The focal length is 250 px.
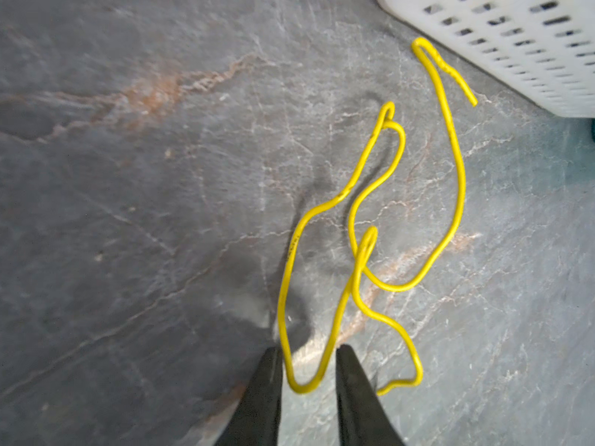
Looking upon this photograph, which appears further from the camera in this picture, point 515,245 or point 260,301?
point 515,245

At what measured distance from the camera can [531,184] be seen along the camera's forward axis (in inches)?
7.27

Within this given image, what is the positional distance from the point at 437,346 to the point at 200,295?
0.452ft

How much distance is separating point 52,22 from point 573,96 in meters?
0.24

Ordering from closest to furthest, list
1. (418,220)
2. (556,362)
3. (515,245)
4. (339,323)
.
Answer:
(339,323) < (418,220) < (515,245) < (556,362)

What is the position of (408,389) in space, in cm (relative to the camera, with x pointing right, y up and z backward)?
(6.1, -8.5, -13.7)

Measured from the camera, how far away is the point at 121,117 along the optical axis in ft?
0.24

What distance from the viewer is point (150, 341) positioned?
8.1cm

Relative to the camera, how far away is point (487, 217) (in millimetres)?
160

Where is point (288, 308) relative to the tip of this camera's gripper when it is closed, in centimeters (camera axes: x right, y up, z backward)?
(-0.5, 1.8, -0.7)

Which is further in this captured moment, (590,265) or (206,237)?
(590,265)

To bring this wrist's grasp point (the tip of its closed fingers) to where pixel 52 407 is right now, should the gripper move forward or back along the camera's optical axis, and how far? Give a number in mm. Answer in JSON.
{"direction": "back", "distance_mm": 23}

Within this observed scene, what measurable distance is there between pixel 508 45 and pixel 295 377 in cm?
16.2

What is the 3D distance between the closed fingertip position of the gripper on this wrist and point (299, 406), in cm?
2.6

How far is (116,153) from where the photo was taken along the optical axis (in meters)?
0.07

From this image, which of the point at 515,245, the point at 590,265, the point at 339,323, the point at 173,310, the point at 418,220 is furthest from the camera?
the point at 590,265

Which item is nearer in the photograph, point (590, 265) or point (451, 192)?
point (451, 192)

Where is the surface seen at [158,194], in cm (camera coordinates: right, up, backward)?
(-4.3, 0.8, -7.9)

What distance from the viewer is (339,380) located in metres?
0.09

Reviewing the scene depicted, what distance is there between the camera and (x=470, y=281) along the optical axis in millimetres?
157

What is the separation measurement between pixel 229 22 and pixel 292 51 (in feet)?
0.08

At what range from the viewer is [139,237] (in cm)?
7.7

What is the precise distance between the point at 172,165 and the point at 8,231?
4.1cm

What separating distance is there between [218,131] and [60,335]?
0.232ft

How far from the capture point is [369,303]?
0.12 metres

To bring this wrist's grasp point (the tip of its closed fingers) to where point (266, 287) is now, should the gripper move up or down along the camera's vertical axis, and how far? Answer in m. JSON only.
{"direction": "up", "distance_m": 0.027}

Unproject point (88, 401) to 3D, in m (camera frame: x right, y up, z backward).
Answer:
(-0.060, -0.048, -0.075)
